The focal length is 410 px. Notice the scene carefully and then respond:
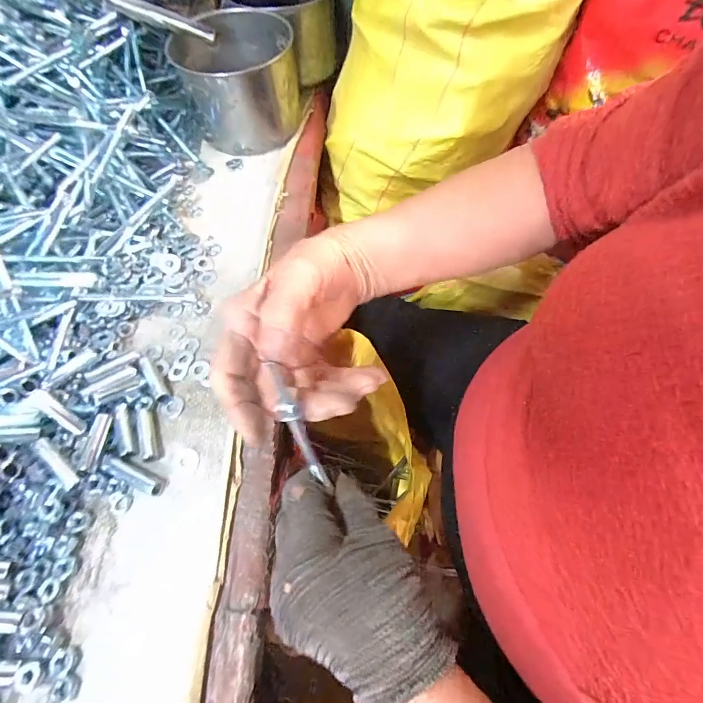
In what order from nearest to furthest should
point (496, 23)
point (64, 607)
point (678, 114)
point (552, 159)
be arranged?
point (678, 114), point (64, 607), point (552, 159), point (496, 23)

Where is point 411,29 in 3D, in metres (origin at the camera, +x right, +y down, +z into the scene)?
(0.062, -0.331, 0.416)

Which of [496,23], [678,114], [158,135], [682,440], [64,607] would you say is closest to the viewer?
[682,440]

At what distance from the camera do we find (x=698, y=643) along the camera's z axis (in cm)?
14.4

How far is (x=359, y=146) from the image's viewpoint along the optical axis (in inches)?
19.83

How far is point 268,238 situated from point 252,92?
154 mm

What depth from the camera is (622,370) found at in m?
0.187

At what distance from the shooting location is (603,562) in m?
0.183

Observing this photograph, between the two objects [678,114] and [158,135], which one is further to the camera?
[158,135]

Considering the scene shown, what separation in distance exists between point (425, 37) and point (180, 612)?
1.773ft

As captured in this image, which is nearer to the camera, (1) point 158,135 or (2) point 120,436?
(2) point 120,436

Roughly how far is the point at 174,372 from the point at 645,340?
32.6 centimetres

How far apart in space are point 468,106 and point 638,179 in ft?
0.867

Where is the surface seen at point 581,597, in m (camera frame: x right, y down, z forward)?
(0.107, 0.114, 0.190)

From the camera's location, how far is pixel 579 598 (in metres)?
0.191

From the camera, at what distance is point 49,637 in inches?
9.93

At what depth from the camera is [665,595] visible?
156 mm

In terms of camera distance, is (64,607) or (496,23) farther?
(496,23)

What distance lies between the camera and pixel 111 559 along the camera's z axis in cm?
27.9

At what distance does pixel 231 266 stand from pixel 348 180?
226mm

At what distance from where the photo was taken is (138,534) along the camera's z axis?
28.5 centimetres

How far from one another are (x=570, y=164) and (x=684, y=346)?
0.175 metres

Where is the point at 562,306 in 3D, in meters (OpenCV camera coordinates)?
(0.121, -0.026, 0.233)
